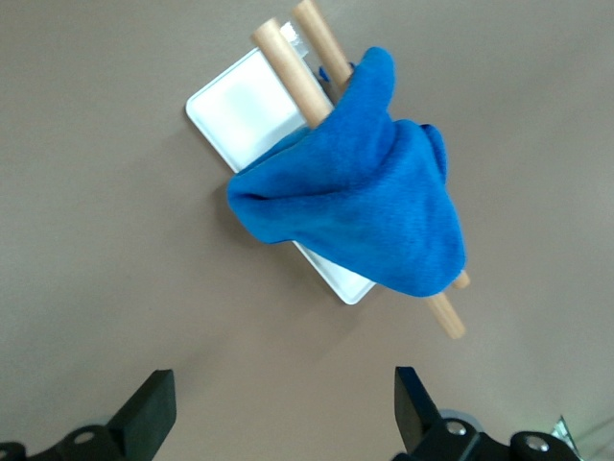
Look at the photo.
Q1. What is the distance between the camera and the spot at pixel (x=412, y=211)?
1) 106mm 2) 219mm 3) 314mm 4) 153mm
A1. 2

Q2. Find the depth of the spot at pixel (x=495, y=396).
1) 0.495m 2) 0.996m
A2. 1

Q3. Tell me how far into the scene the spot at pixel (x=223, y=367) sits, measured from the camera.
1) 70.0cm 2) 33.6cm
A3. 2

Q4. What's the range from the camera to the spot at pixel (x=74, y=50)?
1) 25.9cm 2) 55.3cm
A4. 1

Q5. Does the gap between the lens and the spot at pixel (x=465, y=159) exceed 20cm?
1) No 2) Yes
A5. 2

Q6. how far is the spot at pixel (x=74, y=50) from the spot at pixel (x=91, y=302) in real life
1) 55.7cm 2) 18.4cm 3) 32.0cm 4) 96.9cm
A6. 2

